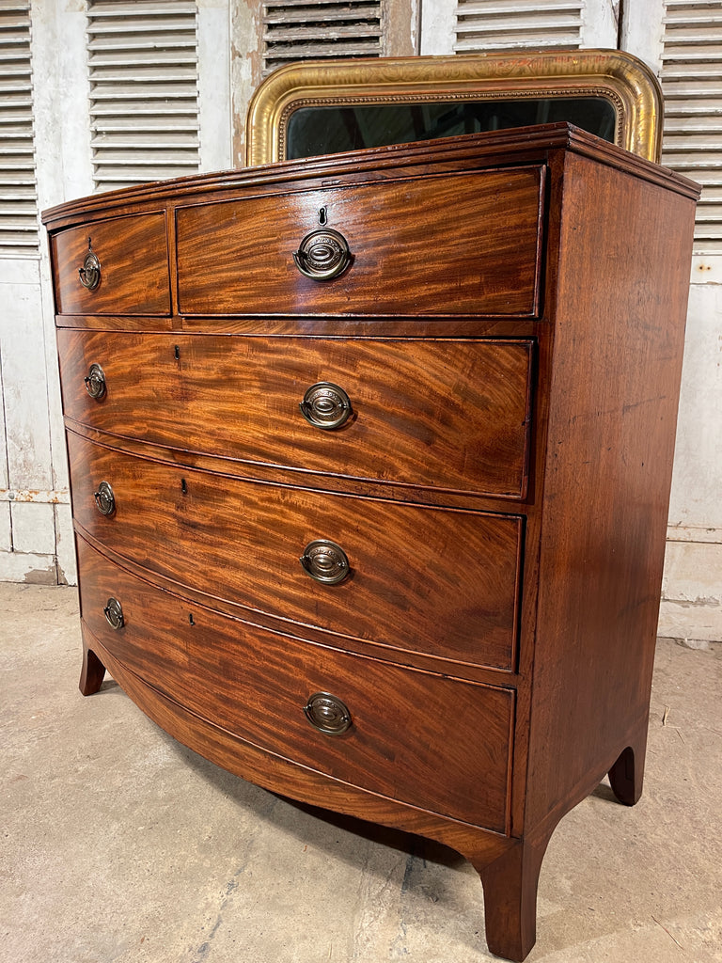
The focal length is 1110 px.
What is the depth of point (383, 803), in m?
1.580
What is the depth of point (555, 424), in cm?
137.8
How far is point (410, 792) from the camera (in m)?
1.555
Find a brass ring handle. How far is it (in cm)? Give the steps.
Pixel: (322, 254)
Edge pixels: (296, 267), (348, 244)
Apparent size = √((348 - 296)² + (267 - 244)²) = 57 px
True size ≈ 7.4 cm
Depth = focal length × true size / apparent size = 1110 × 7.4 / 57 = 144.1 cm
